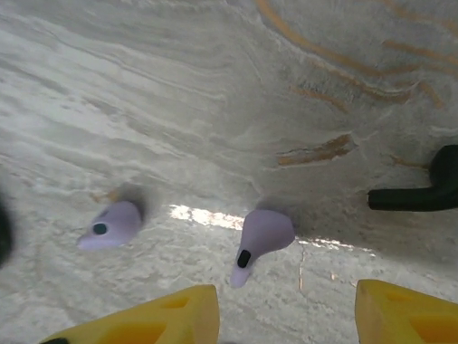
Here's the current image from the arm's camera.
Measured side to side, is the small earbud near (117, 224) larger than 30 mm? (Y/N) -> N
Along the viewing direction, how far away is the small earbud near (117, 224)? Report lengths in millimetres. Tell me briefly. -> Relative to the camera, the small earbud near (117, 224) sits at a depth of 116 mm.
